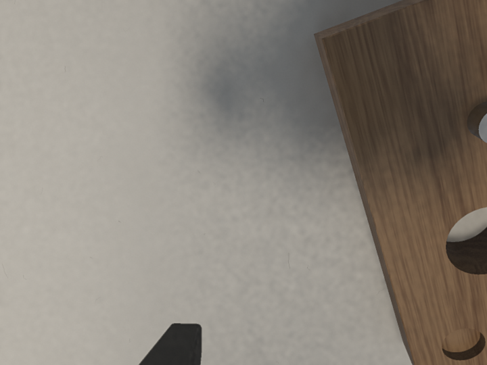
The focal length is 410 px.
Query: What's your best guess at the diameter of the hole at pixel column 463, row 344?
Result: 2cm.
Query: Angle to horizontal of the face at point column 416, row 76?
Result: 0°.
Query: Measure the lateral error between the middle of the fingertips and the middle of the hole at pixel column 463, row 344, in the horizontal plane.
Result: 10cm.
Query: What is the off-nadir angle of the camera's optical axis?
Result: 23°.
